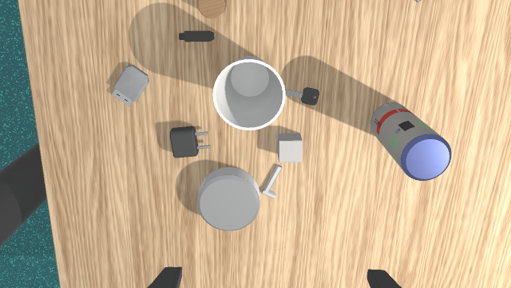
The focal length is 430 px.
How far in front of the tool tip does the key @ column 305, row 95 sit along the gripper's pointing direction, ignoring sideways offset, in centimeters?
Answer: 39 cm
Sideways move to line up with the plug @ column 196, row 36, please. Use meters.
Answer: Left: 0.08 m
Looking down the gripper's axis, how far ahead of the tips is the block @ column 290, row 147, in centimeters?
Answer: 37 cm
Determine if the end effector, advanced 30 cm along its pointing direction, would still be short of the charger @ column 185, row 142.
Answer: Yes
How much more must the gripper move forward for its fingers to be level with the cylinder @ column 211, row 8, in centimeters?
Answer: 36 cm
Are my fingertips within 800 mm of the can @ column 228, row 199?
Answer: Yes
